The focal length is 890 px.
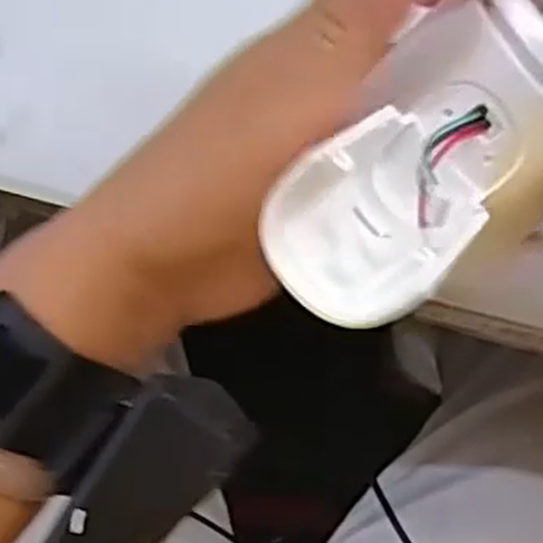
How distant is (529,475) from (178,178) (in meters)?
0.368

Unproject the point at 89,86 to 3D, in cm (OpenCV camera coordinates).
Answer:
(-7.5, -7.5, 36.2)

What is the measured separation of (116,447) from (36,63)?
18.5cm

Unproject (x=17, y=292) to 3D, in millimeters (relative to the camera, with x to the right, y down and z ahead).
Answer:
(-72, 6, 244)

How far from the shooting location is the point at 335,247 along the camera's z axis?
0.652 ft

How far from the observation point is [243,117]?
21.4cm

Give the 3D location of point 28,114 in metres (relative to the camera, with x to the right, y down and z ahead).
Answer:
(-0.099, -0.064, 0.355)

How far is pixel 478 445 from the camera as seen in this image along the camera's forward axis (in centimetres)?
54.1

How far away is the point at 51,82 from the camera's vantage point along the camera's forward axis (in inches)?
14.14

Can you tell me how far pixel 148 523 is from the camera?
0.831 ft

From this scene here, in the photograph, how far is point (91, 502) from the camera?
9.73 inches

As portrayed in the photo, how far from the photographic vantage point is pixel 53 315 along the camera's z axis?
241mm

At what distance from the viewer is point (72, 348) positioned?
24.2cm

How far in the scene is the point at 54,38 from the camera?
363mm

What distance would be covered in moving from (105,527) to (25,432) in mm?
37

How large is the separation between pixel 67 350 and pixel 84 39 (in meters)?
0.172
